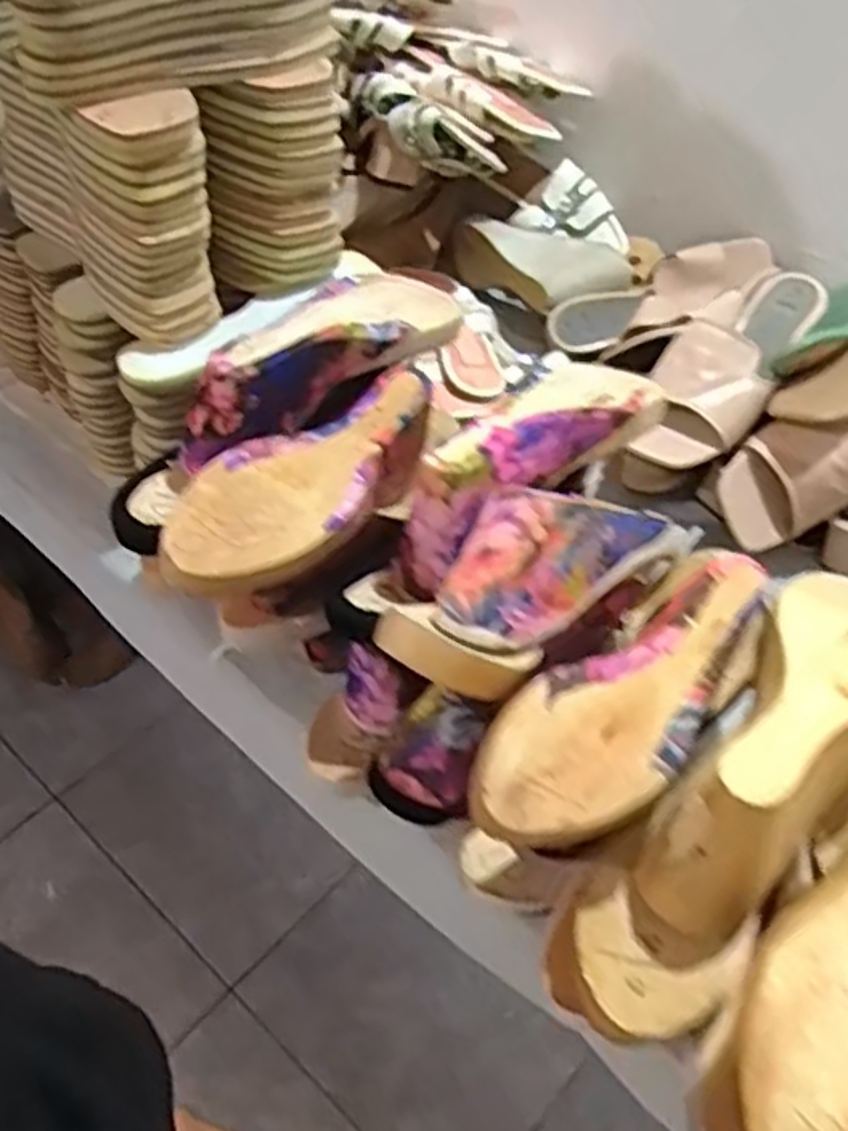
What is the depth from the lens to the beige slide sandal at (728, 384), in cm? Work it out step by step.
Opposite edges: (788, 271), (666, 469)
True span parallel to the image plane: about 20.5 cm
Span in pixels = sqrt((788 - 666)^2 + (469 - 271)^2) = 233 px
Focal length: about 950 px
Depth = focal length * true span / span in pixels = 950 * 20.5 / 233 = 83.6 cm
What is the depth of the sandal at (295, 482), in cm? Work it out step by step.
Opposite edges: (158, 564), (426, 432)
True span parallel to the image plane: about 18.3 cm
Span in pixels = sqrt((426 - 158)^2 + (564 - 432)^2) = 299 px
Depth = focal length * true span / span in pixels = 950 * 18.3 / 299 = 58.1 cm
